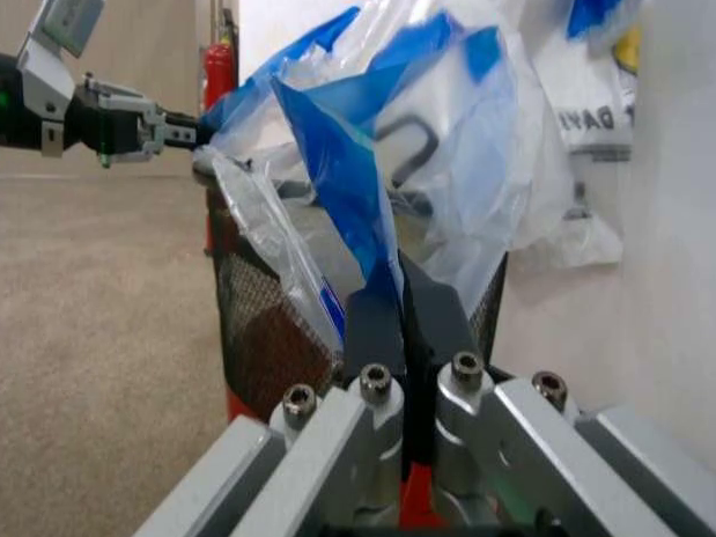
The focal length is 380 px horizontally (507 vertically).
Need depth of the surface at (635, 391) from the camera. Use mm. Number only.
425
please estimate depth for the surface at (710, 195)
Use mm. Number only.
368
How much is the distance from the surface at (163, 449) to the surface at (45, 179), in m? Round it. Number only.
1.79
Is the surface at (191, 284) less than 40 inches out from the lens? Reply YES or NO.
YES
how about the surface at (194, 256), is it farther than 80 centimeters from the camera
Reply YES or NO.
YES
